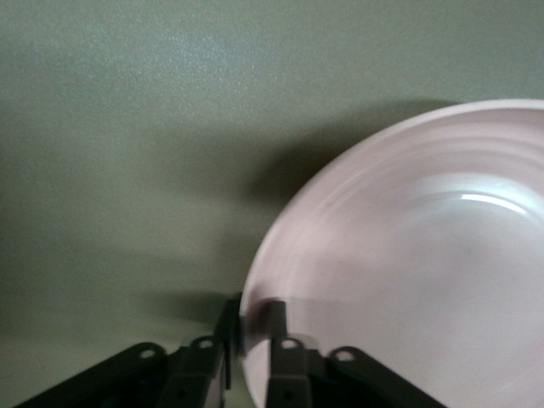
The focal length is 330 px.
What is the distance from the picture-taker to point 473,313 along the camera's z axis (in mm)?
153

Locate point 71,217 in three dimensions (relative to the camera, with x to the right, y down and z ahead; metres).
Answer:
(-0.093, 0.004, 0.149)

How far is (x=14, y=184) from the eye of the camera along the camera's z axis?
145mm

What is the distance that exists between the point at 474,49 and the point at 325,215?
0.090m

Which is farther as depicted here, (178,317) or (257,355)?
(178,317)

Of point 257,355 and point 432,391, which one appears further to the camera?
point 432,391

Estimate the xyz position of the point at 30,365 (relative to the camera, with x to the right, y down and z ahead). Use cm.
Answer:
(-12.7, 8.2, 17.0)

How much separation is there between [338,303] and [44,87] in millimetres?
157

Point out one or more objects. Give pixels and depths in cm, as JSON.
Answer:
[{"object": "pink plate", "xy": [408, 263], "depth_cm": 14.7}]

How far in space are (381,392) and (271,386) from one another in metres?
0.032

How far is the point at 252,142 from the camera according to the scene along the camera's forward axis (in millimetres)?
141

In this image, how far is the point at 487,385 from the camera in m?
0.161

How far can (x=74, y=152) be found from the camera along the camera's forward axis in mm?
142

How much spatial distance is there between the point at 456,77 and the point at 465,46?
0.039ft

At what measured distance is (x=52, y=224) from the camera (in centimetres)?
15.0

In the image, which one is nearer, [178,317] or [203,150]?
[203,150]

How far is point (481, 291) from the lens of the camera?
0.151 metres

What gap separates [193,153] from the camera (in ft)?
0.466
